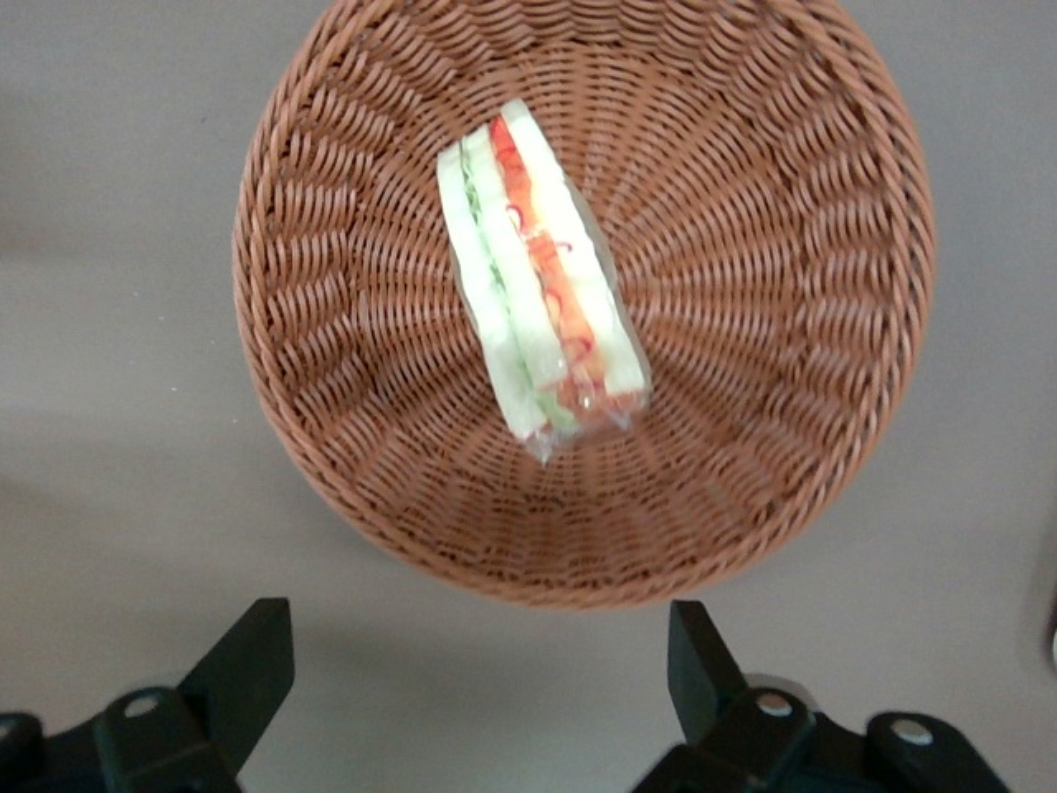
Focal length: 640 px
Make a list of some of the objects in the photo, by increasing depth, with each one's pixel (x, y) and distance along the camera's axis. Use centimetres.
wrapped sandwich: [565, 364]; 20.5 cm
brown wicker basket: [753, 172]; 29.0 cm

